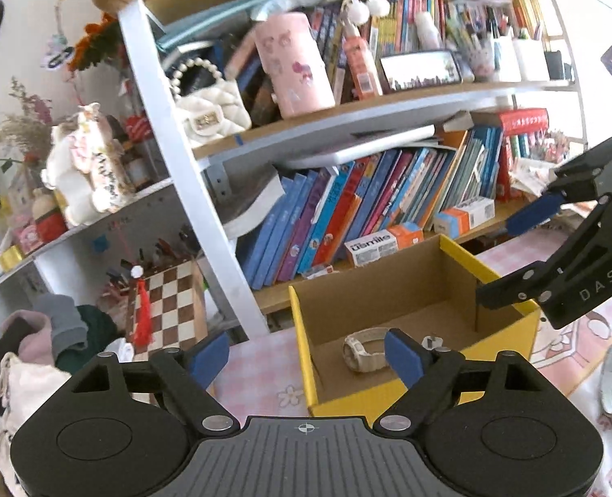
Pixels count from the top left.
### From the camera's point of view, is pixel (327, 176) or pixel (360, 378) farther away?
pixel (327, 176)

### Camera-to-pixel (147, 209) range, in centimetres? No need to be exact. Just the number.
70

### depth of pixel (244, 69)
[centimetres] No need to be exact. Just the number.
44

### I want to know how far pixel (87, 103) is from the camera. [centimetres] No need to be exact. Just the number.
50

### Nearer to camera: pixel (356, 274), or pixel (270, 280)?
pixel (356, 274)

